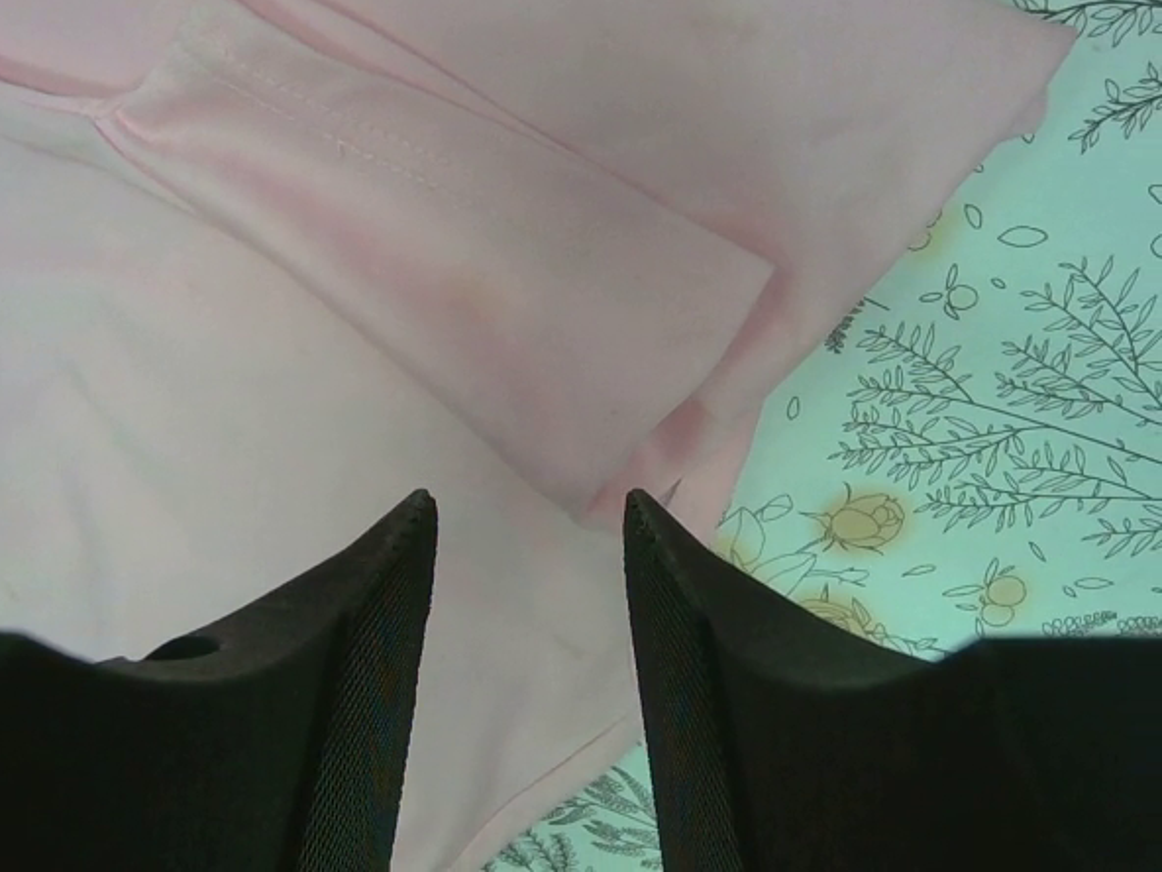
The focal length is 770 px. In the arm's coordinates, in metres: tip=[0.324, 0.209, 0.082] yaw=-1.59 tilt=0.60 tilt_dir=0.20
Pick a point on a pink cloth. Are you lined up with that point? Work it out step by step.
Pink cloth: pixel (487, 224)
Going straight down, the gripper lands at: (564, 419)
Offset right in the image: about -0.021 m
Offset up in the image: about 0.050 m
Image right, in the arm's axes = (cos(yaw), sin(yaw)) = (cos(-1.59), sin(-1.59)) = (-0.019, -1.000)
Image up, in the arm's axes = (-sin(yaw), cos(yaw)) = (1.000, -0.019)
Move = offset right * image right + offset up * image up = -0.021 * (-0.019, -1.000) + 0.050 * (1.000, -0.019) = (0.050, 0.020) m
Target = tip + move = (0.324, 0.209) + (0.050, 0.020) = (0.374, 0.229) m
Length of the move = sqrt(0.050^2 + 0.020^2) = 0.054 m
Lined up (within 0.02 m)? 0.054 >= 0.02, so no
